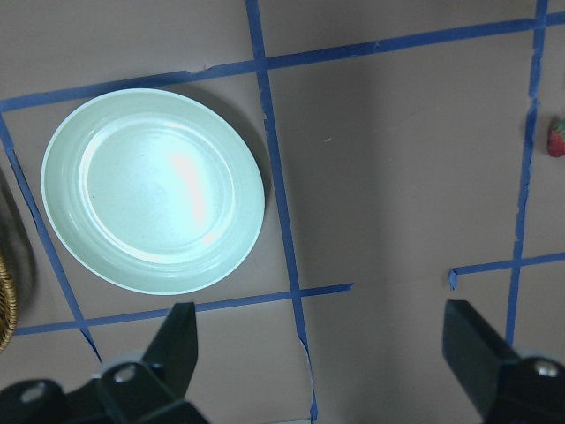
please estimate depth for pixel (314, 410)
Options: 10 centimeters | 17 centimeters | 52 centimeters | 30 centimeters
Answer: 52 centimeters
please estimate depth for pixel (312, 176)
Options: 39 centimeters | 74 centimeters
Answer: 39 centimeters
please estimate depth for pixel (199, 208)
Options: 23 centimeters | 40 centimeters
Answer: 40 centimeters
